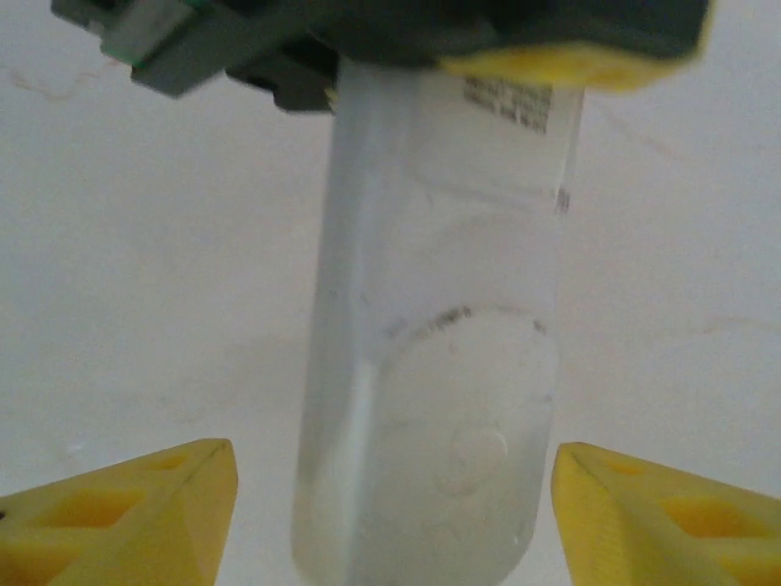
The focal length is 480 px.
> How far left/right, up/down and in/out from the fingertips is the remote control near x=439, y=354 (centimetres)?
Right by 0.8 cm; up by 2.5 cm; forward by 0.1 cm
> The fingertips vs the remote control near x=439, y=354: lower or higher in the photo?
Lower
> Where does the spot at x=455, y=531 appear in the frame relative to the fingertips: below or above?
Below
